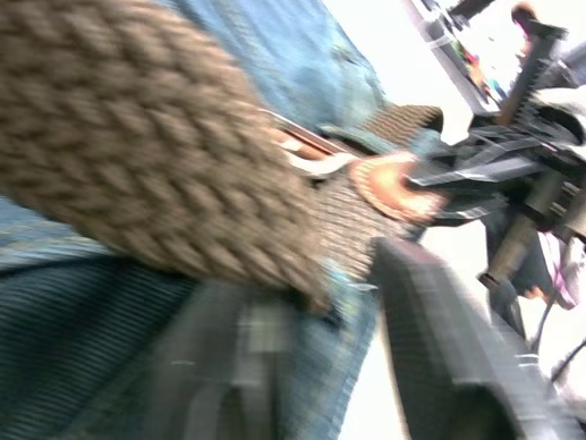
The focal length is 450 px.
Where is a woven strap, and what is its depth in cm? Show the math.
Position in the image: (78, 100)
Edge pixels: (81, 231), (177, 17)
Span in pixels = √((177 - 81)² + (231 - 17)²) = 235 px
Physical span ≈ 3.2 cm
Depth = focal length × physical span / span in pixels = 450 × 3.2 / 235 = 6.1 cm
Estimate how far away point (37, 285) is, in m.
0.085
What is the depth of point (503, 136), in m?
0.182
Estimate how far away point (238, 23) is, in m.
0.224
